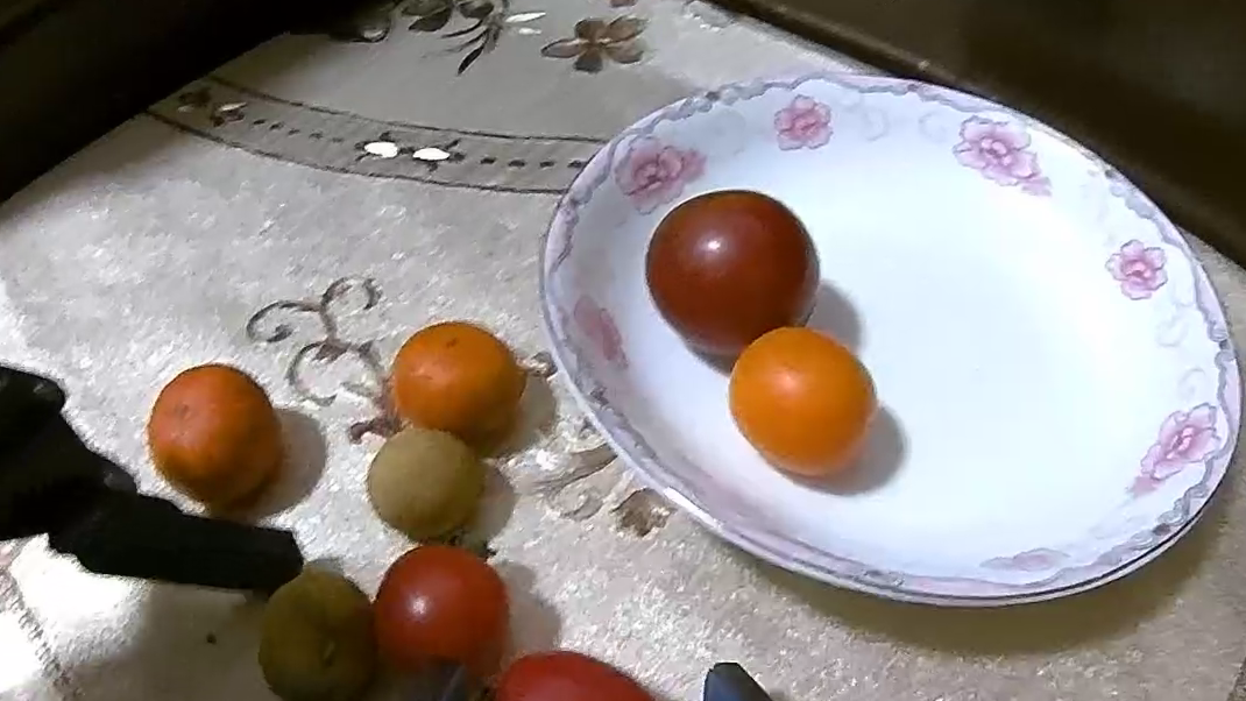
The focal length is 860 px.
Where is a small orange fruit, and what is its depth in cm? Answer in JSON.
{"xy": [801, 402], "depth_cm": 17.7}
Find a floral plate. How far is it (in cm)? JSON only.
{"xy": [1160, 340], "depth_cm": 19.4}
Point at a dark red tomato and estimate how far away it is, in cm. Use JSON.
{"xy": [731, 270], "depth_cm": 19.1}
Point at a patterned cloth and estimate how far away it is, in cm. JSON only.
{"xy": [124, 259], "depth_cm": 26.0}
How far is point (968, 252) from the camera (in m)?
0.232
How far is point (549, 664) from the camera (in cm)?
15.4
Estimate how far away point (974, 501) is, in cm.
18.7
